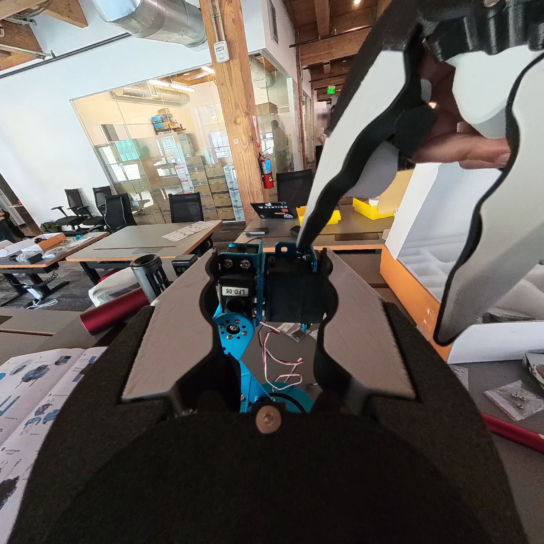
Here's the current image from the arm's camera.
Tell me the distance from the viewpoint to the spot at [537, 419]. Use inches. 11.5 inches.
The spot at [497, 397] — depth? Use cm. Somewhere near 32.0 centimeters.
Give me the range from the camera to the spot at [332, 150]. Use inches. Around 4.8 inches.
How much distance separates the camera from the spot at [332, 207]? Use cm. Roughly 13.3 centimeters.
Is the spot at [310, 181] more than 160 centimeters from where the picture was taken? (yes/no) Yes.
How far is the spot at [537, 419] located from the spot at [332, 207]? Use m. Estimated: 0.413 meters.
